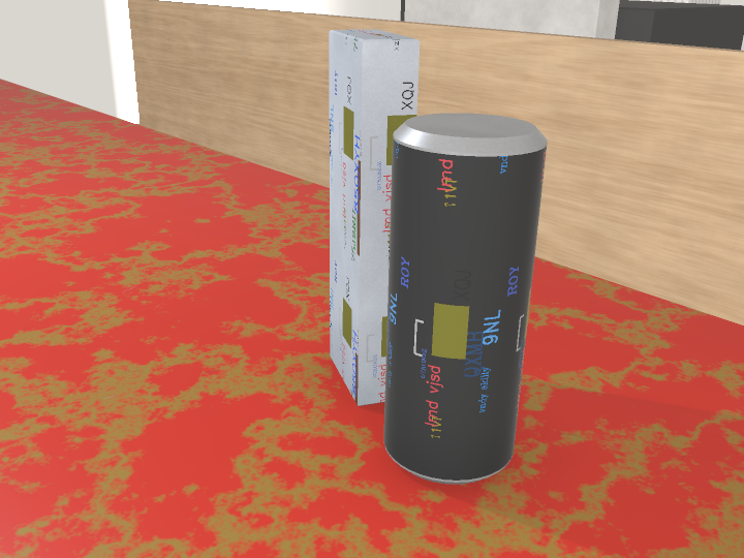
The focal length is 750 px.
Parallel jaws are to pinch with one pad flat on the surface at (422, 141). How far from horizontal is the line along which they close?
45 degrees
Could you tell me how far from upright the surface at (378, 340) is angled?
0 degrees
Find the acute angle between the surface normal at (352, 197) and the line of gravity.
90 degrees
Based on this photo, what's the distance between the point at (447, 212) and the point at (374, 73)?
7 centimetres
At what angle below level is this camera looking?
22 degrees
